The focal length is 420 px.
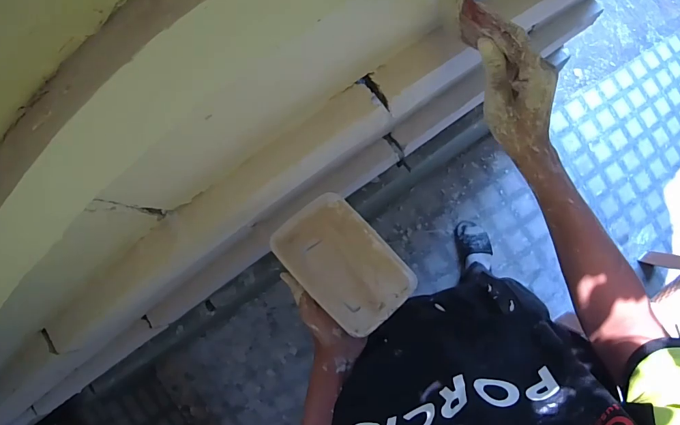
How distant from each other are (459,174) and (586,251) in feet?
3.82

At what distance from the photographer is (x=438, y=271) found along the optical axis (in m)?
1.46

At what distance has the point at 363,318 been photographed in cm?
53.0

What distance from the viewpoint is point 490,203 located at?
1.47 metres

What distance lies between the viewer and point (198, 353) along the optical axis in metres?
1.55

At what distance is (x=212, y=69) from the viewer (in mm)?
236

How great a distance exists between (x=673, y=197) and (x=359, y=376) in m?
1.58

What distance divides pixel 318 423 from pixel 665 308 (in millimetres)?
1037

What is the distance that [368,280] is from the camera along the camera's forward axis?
531 mm

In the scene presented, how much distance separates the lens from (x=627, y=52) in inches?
54.41

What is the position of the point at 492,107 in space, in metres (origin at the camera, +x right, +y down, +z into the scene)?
(0.134, -0.092, 0.345)

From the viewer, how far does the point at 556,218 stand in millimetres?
373

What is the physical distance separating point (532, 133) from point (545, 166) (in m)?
0.04

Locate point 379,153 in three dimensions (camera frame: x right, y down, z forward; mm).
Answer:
(71, -106, 745)

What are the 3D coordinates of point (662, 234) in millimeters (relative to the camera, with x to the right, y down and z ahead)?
(1279, 130, 1324)

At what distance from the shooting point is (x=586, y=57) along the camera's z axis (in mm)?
1414

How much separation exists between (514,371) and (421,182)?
1.24 meters
